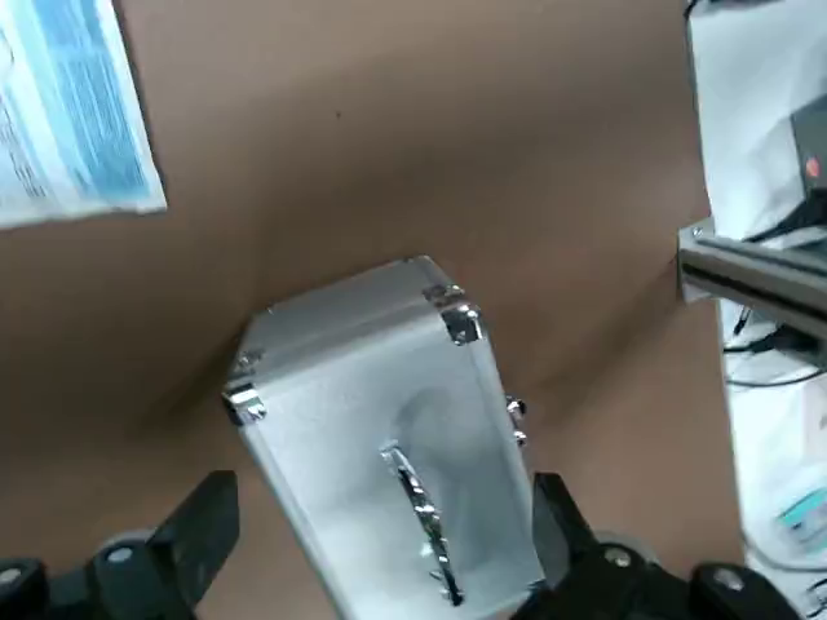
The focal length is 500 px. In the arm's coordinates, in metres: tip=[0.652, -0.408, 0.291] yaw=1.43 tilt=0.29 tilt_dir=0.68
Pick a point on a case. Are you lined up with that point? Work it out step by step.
Case: pixel (387, 425)
Going straight down, the gripper lands at: (337, 271)
Error right in the picture: about 0.017 m
Error up in the picture: about -0.059 m
Picture right, in the arm's axes = (cos(yaw), sin(yaw)) = (cos(1.43), sin(1.43)) = (0.140, 0.990)
Picture up, in the arm's axes = (-sin(yaw), cos(yaw)) = (-0.990, 0.140)
Move = error right * picture right + error up * picture up = 0.017 * (0.140, 0.990) + (-0.059) * (-0.990, 0.140) = (0.061, 0.009) m
Goal = tip + move = (0.652, -0.408) + (0.061, 0.009) = (0.713, -0.399) m
Length of the move = sqrt(0.061^2 + 0.009^2) = 0.062 m
Lined up (within 0.02 m)? 0.062 >= 0.02, so no
